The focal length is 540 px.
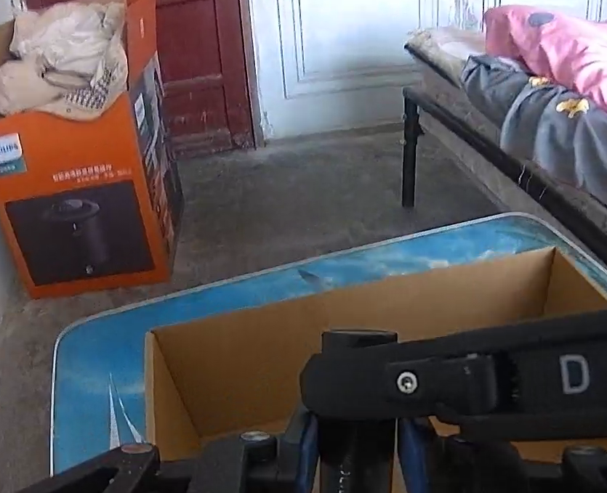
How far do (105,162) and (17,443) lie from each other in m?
0.663

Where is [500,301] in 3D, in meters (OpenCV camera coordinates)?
(0.153, 0.042, 0.402)

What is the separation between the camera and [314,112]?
82.39 inches

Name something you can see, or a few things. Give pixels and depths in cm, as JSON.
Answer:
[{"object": "black tube", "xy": [355, 488], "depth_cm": 12.2}, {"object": "open brown cardboard box", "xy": [238, 372], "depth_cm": 37.8}]

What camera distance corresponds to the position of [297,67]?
78.34 inches

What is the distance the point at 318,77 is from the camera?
6.635ft

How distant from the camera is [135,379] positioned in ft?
1.528

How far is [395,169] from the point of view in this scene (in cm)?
185.8

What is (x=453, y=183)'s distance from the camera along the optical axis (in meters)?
1.737

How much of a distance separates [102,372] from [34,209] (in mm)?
947

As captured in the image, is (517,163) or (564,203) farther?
(517,163)

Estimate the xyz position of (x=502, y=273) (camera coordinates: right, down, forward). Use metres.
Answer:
(0.149, 0.019, 0.390)

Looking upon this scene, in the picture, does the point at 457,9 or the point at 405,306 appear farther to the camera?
the point at 457,9

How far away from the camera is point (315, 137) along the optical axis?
213.6 centimetres

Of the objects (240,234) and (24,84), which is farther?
(240,234)

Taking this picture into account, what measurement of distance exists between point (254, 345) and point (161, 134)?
1226 millimetres

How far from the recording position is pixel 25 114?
1125 mm

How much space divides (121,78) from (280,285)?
0.786 m
